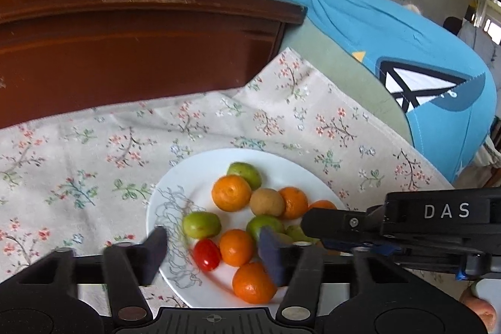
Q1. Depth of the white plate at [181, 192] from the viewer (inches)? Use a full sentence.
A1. The white plate at [181, 192] lies at roughly 10.1 in from the camera.

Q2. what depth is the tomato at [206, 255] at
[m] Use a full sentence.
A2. The z-distance from the camera to the tomato at [206, 255] is 0.204 m.

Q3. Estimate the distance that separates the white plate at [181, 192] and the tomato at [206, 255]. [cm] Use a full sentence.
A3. The tomato at [206, 255] lies at a distance from the white plate at [181, 192] of about 7.2 cm.

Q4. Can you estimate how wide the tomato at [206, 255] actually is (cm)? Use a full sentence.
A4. The span of the tomato at [206, 255] from edge to edge is 2.0 cm.

